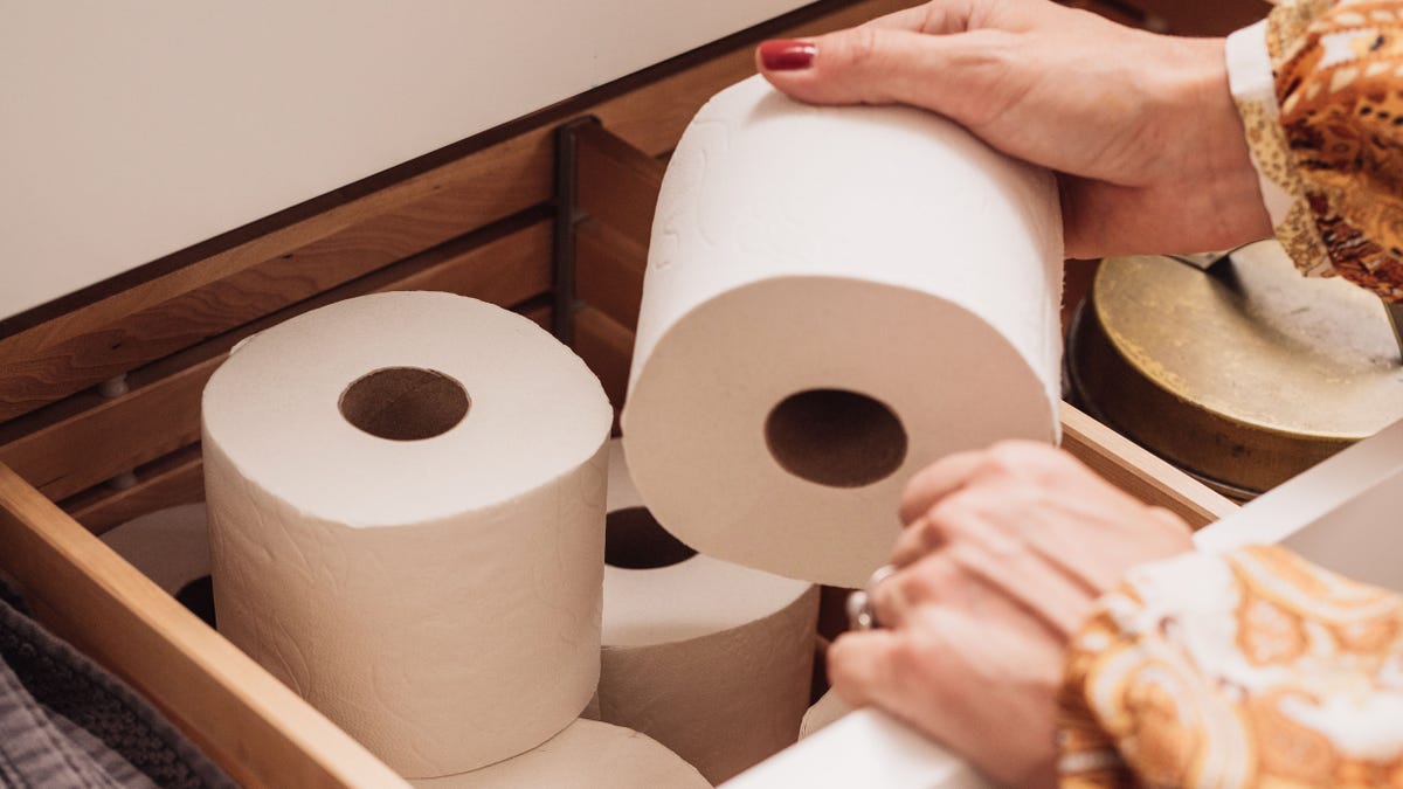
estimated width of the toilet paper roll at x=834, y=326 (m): 0.11
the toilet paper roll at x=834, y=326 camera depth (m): 0.57
